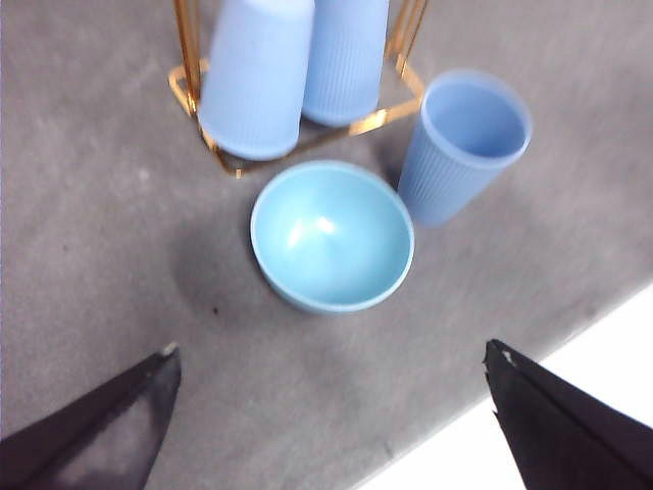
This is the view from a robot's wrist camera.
Only counting the approach direction, the bowl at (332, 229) is forward of the fingertip plane by 260 mm.
The left-right offset of the bowl with respect to the end effector is 3 mm left.
